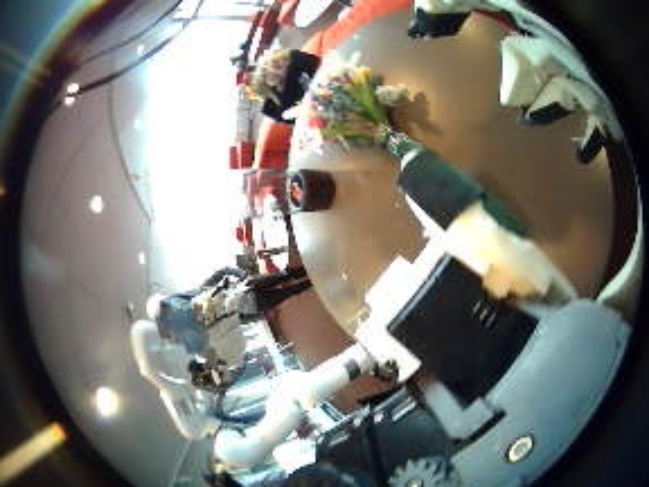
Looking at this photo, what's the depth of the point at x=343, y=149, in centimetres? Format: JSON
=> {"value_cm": 39.8}
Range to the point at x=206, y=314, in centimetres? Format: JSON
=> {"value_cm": 25.8}
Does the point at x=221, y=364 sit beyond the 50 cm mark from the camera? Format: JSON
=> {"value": false}
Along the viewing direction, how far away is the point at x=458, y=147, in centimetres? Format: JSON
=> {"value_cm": 18.6}
